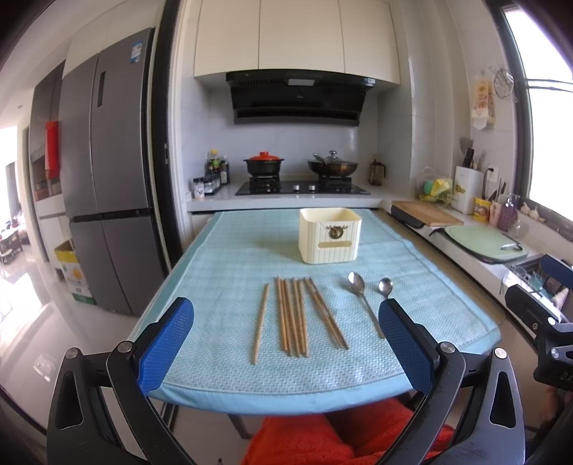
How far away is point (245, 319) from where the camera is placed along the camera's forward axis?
413mm

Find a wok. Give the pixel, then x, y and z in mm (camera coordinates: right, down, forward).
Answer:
(332, 166), at (271, -396, 1190)

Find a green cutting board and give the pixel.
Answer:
[484,241]

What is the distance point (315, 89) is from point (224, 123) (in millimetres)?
679

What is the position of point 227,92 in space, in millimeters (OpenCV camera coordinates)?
(-416, -1052, 1322)

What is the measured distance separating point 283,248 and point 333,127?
118.8 cm

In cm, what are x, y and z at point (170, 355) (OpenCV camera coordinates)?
(-5.1, 5.3, 7.9)

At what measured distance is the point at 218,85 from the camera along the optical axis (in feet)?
3.98

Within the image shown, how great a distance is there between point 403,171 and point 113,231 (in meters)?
1.79

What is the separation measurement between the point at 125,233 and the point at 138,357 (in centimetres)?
128.9

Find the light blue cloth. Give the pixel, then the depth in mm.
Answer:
(222,258), 642 mm

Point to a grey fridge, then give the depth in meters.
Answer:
(107, 172), 0.893 meters

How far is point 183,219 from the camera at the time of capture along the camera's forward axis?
1.03 meters

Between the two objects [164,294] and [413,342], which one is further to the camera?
[164,294]

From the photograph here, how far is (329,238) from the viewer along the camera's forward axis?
58.0 centimetres

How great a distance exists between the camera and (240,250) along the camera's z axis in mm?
690

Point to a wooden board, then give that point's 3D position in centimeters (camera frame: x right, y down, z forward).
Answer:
[424, 213], at (59.0, -9.9, 79.5)

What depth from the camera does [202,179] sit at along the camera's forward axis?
1082 mm

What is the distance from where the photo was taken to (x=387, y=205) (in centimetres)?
102.0

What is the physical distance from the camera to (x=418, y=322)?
0.37 m

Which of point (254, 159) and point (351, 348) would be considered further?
point (254, 159)

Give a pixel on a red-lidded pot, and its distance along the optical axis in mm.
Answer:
(264, 165), 1227 mm

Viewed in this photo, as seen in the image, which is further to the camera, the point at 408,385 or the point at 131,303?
the point at 131,303
